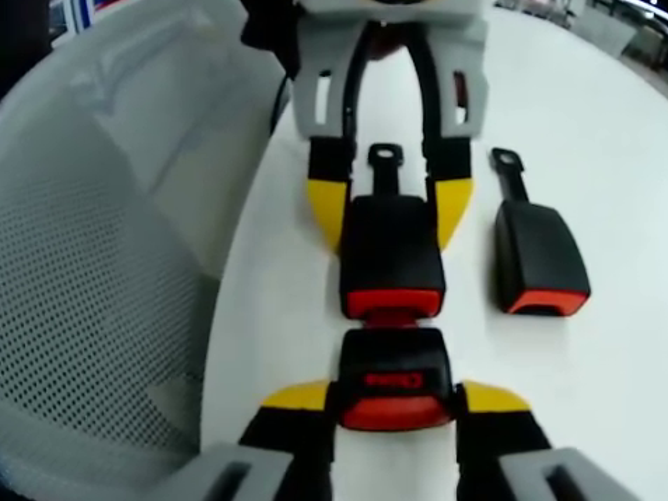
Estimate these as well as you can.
Of the two, the surface at (541, 122) and the surface at (209, 423), which is closest to the camera?
1: the surface at (209, 423)
2: the surface at (541, 122)
1: the surface at (209, 423)
how far away is the surface at (312, 97) from the camera in this shot
1: 5.9 cm
2: 13.0 cm
2: 13.0 cm
Work out how far the surface at (465, 308) is from the camera's viewpoint.
1: 15.0 cm
2: 51.9 cm
3: 27.9 cm
4: 96.7 cm
1: 15.0 cm
please estimate depth for the surface at (367, 118)
1: 48.9 cm
2: 27.1 cm
2: 27.1 cm
